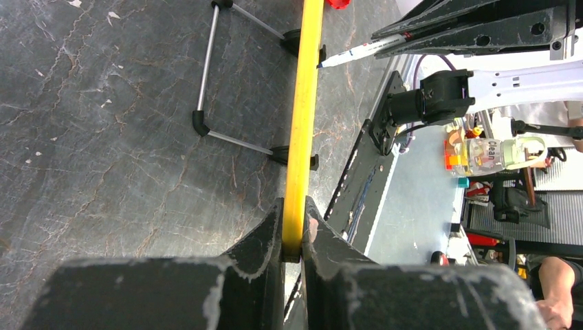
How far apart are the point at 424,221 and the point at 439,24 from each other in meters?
0.577

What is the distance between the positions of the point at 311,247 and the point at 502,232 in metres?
4.797

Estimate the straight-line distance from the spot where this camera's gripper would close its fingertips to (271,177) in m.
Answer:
0.211

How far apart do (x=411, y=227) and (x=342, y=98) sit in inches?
13.62

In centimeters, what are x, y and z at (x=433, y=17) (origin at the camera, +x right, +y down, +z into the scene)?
(10.5, -11.4, 22.5)

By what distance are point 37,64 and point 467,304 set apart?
0.275 meters

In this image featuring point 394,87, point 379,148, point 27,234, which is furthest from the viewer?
point 394,87

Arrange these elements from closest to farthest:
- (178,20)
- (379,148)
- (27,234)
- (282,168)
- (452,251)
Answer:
(27,234), (178,20), (282,168), (379,148), (452,251)

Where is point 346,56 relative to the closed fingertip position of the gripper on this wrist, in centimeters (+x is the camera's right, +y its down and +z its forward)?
(4.5, -11.3, 10.4)

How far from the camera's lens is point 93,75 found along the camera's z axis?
227 mm

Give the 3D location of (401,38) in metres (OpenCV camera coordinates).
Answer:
(0.087, -0.105, 0.244)

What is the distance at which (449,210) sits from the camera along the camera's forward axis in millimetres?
876

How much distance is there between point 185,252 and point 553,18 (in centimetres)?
32.7

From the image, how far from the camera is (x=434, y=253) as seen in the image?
72.8cm

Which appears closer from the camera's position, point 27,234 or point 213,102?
point 27,234

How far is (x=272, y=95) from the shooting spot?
368 mm

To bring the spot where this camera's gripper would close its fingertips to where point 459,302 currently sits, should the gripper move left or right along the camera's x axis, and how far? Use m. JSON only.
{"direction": "right", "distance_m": 0.019}

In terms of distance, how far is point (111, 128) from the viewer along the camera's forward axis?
0.768 ft

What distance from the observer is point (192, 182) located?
0.282m

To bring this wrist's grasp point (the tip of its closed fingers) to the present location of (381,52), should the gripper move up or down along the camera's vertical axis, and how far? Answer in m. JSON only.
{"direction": "up", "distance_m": 0.116}

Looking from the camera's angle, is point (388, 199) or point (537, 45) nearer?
point (537, 45)

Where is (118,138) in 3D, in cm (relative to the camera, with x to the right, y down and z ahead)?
(-14.3, -2.2, 23.8)

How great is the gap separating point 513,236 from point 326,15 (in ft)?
14.836

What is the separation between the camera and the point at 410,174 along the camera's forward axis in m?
0.670

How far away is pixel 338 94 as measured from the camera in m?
0.478

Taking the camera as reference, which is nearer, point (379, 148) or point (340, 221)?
point (340, 221)

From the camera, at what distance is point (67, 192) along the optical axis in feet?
0.691
